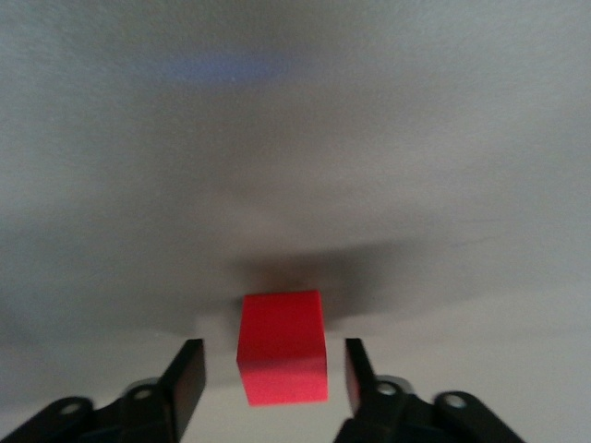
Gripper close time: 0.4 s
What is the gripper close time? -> The gripper close time is 0.4 s.
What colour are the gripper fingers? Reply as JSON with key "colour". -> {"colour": "black"}
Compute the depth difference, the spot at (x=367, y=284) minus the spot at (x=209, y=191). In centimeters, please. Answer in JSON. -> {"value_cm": 3}
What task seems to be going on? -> Picking up a block
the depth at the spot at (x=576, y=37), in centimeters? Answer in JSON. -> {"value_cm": 11}
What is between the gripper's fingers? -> A red block
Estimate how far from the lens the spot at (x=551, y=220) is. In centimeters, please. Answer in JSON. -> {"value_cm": 15}
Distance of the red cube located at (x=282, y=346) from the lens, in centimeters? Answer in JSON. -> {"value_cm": 15}
